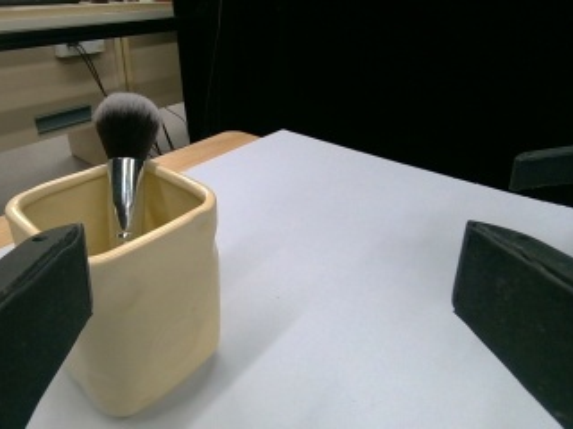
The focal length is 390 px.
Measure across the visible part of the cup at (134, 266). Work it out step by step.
Actual size ≈ 12.7 cm
Endpoints: (94, 168), (181, 382)
Size in the image = √((181 - 94)² + (382 - 168)²) = 231 px
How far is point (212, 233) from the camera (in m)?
0.187
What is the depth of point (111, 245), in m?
0.217
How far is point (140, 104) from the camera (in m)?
0.205
